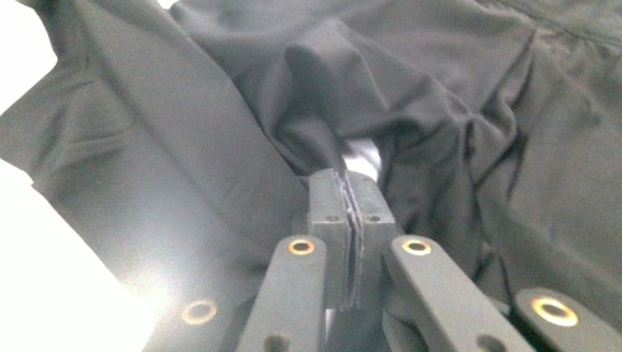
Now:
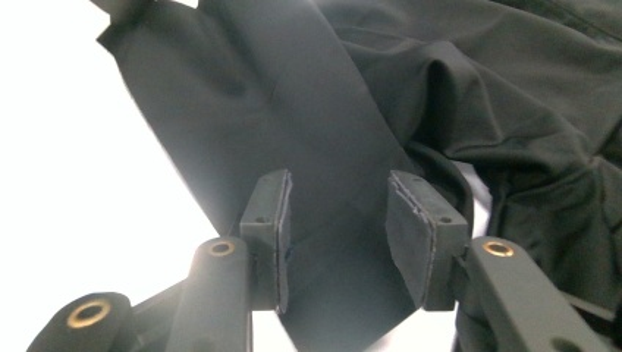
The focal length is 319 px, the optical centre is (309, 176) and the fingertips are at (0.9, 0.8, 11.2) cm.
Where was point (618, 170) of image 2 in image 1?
[492, 127]
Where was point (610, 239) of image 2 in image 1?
[473, 195]
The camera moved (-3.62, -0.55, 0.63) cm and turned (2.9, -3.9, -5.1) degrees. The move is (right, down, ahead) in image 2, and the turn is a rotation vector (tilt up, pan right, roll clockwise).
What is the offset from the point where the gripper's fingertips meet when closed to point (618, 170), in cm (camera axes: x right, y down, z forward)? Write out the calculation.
In image 1: (492, 127)
Lens distortion: small
With the camera's turn undone = (492, 127) rotated by (-2.9, 3.9, 5.1) degrees = (524, 160)
Disparity in x = 524 − 618 = -94 px
Pixels from centre = 524 − 309 = 215 px
Depth = (focal length × move right − pixels from centre × move ahead) ÷ disparity = (319 × (-3.62) − 215 × 0.63) ÷ (-94) = (-1154.78 − 135.45) ÷ (-94) = -1290.23 ÷ (-94) = 13.7 cm
Right of the camera = (x − centre x) × depth ÷ focal length = (618 − 309) × 13.7 ÷ 319 = 13.3 cm
Down from the camera = (y − centre y) × depth ÷ focal length = (170 − 176) × 13.7 ÷ 319 = -0.3 cm
From the fingertips = (right, down, depth) − fingertips = (13.3, -0.3, 13.7) − (0.9, 0.8, 11.2) = (12.4, -1.1, 2.5) cm
Between the fingers? no
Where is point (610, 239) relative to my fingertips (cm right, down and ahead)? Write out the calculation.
In image 1: (473, 195)
Lens distortion: small
With the camera's turn undone = (473, 195) rotated by (-2.9, 3.9, 5.1) degrees = (499, 228)
Disparity in x = 499 − 610 = -111 px
Pixels from centre = 499 − 309 = 190 px
Depth = (focal length × move right − pixels from centre × move ahead) ÷ disparity = (319 × (-3.62) − 190 × 0.63) ÷ (-111) = (-1154.78 − 119.7) ÷ (-111) = -1274.48 ÷ (-111) = 11.5 cm
Right of the camera ≈ 11.0 cm
Down from the camera ≈ 2.3 cm
From the fingertips = (right, down, depth) − fingertips = (11.0, 2.3, 11.5) − (0.9, 0.8, 11.2) = (10.1, 1.5, 0.3) cm
Between the fingers? no
